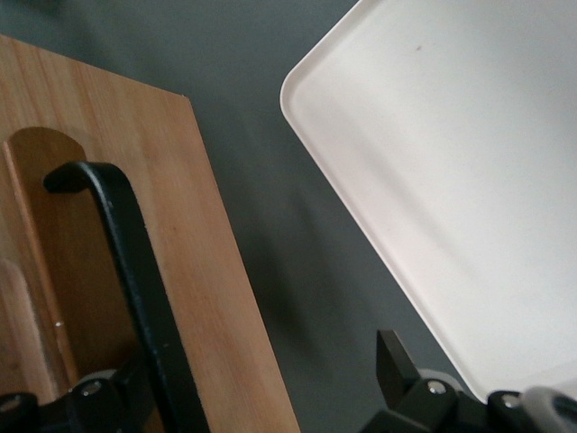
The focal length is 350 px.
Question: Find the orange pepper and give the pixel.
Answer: There isn't an orange pepper in this view.

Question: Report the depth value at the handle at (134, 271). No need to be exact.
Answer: 11 cm

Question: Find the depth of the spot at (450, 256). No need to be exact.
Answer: 32 cm

